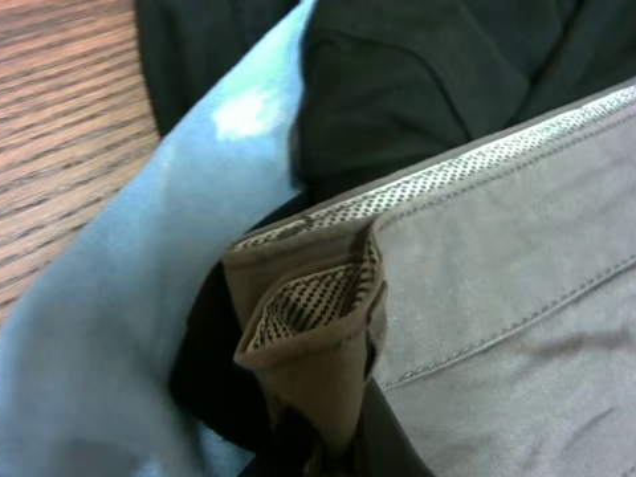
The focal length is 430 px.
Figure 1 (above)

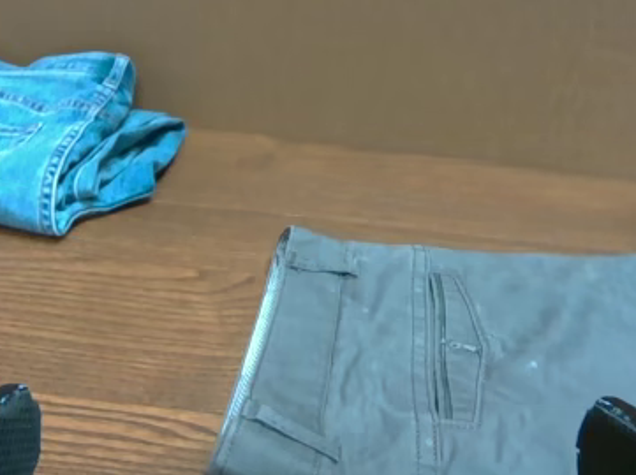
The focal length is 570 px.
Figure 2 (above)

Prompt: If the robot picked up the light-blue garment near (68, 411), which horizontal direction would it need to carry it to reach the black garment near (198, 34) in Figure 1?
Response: Right

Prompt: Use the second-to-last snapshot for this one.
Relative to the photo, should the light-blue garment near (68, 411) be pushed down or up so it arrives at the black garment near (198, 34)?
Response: Up

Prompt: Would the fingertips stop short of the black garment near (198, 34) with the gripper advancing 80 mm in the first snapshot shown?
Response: No

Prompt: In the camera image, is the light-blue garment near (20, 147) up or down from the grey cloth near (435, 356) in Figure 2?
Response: Up

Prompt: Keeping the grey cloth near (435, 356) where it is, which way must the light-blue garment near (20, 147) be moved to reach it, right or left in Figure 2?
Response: Right

